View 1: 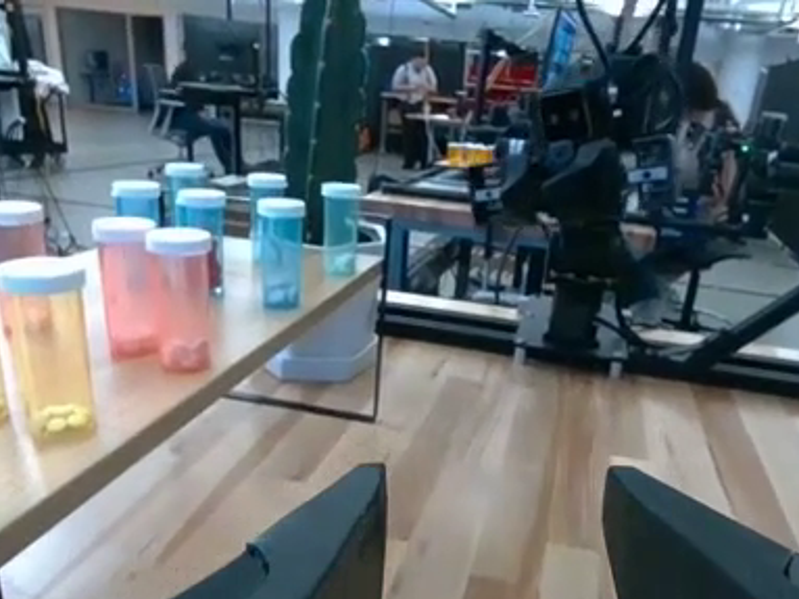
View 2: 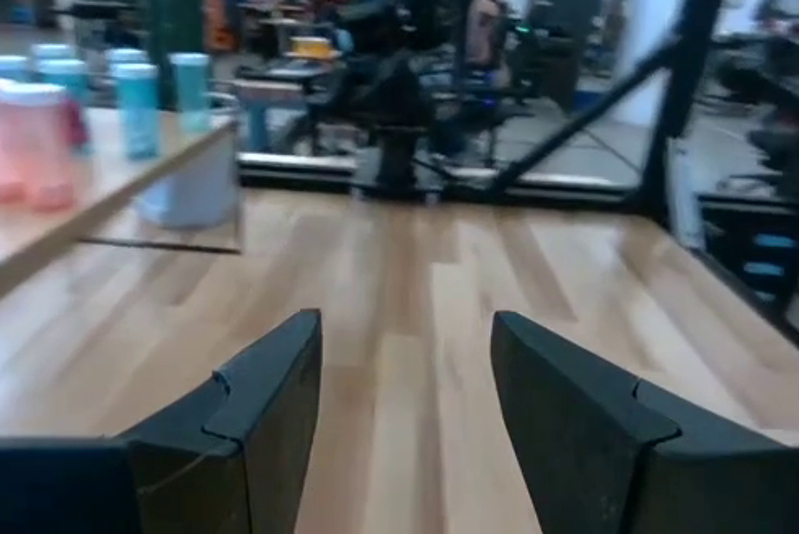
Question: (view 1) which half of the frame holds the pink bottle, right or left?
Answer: left

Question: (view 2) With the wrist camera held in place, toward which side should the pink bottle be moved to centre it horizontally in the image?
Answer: right

